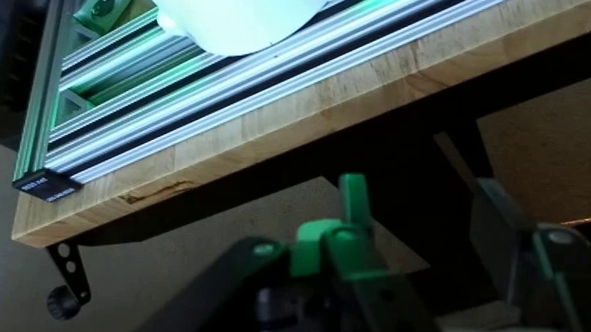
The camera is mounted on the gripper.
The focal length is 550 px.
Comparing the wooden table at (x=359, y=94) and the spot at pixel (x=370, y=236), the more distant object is the wooden table at (x=359, y=94).
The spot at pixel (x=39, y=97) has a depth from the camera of 49 centimeters.
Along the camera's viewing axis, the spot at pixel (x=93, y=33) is 51 centimeters out.
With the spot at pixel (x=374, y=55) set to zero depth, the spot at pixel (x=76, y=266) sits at 21 centimeters.
